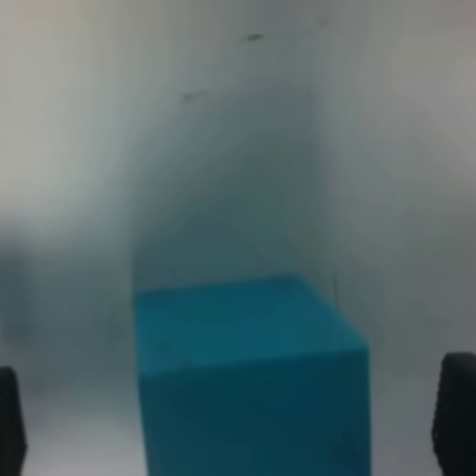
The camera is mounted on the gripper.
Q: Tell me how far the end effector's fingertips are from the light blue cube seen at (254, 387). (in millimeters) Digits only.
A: 26
